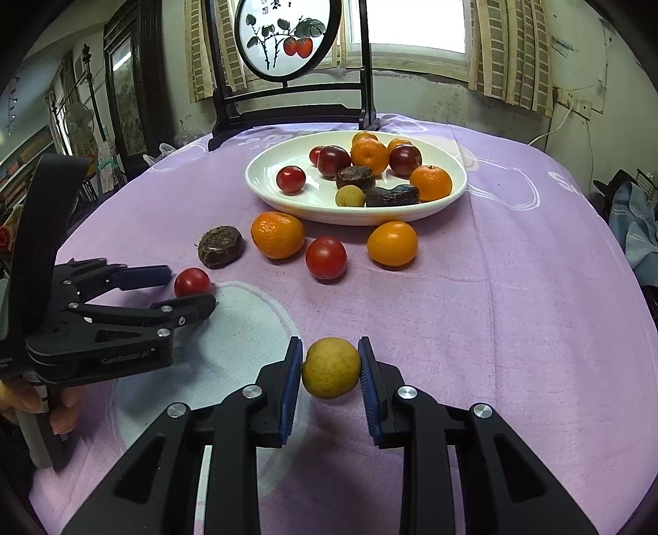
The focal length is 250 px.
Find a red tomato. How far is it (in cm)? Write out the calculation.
Position in the image: (325, 255)
Edge pixels: (326, 237), (326, 280)
Apparent size = 280 - 237 = 43 px
True size: about 3.1 cm
Depth = focal length * true size / apparent size = 250 * 3.1 / 43 = 18.0 cm
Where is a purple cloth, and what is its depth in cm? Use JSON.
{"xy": [517, 309], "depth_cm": 15.2}
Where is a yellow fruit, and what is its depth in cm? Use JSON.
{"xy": [332, 366], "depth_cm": 10.2}
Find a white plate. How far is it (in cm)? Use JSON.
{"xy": [313, 196], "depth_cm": 26.1}
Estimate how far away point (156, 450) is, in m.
0.05
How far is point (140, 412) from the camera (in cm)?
11.7
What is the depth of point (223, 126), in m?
0.49
